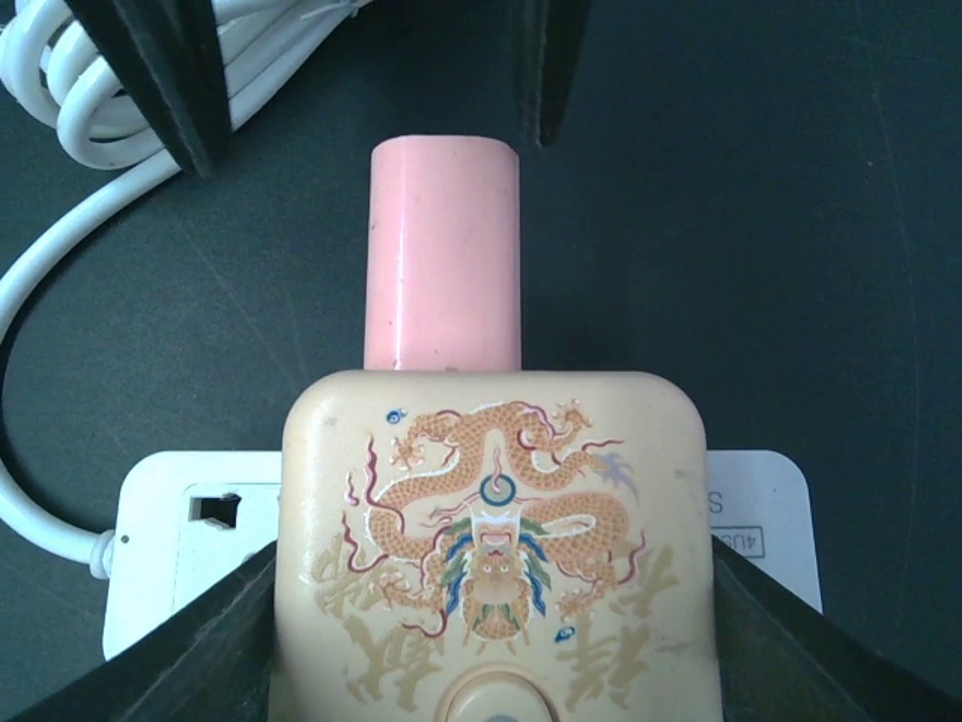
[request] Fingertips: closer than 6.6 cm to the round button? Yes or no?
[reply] yes
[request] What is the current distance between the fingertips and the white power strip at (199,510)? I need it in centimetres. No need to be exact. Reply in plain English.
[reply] 8 cm.
